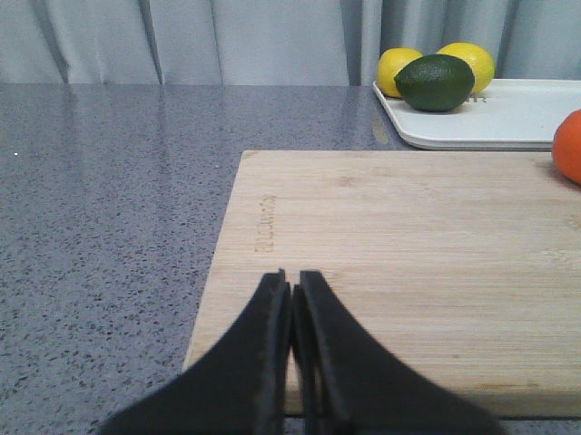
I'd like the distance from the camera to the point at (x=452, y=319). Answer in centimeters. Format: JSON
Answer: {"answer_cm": 19.4}
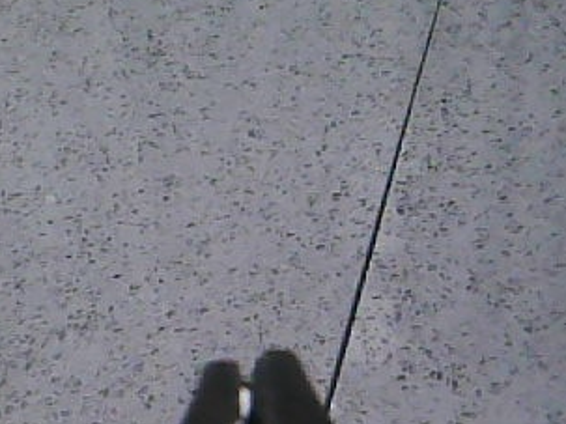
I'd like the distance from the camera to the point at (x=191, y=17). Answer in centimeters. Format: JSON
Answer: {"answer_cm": 41.2}
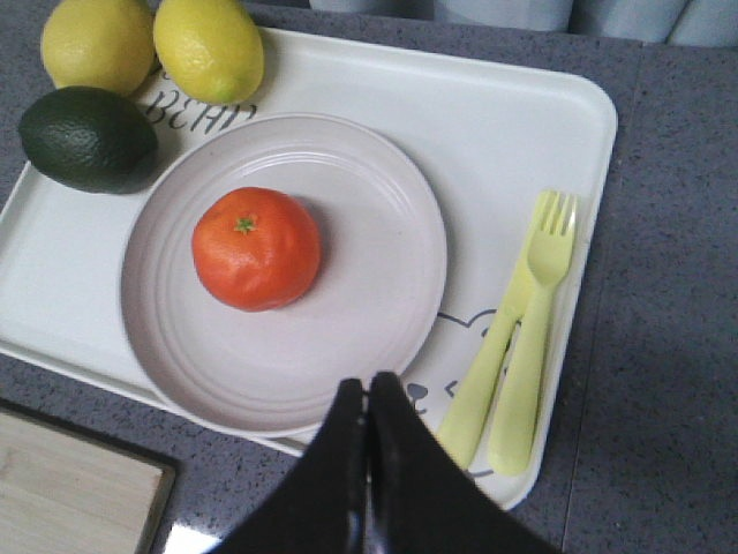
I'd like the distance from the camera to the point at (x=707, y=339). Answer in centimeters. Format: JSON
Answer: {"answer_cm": 30.9}
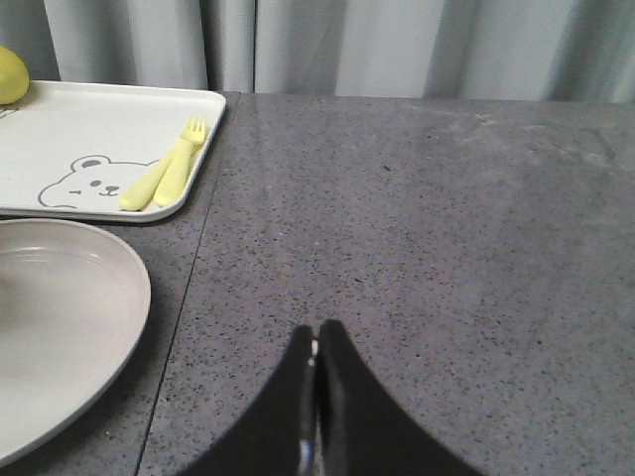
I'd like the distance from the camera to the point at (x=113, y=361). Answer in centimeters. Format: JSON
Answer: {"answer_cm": 29.0}
